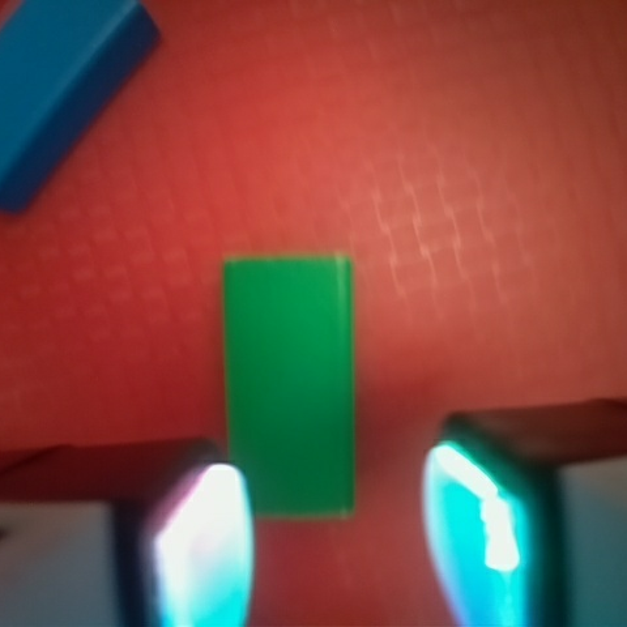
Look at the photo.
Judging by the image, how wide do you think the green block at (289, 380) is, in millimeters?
~31 mm.
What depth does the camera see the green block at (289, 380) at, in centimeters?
~10.5 cm.
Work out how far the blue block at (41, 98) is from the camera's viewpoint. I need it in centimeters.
~9.8 cm.
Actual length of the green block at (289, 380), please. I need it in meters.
~0.064 m.
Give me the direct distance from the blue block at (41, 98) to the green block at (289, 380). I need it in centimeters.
~9.2 cm.
